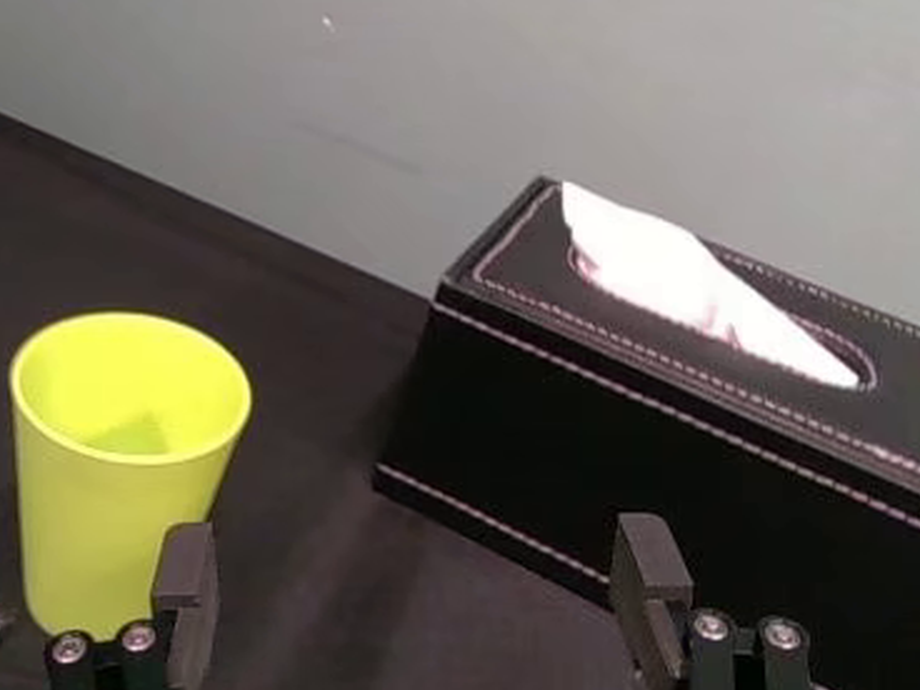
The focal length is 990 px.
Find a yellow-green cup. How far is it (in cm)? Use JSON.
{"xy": [133, 403], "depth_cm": 29.9}
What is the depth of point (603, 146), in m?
0.701
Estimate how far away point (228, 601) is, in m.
0.312
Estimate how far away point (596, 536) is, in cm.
33.8
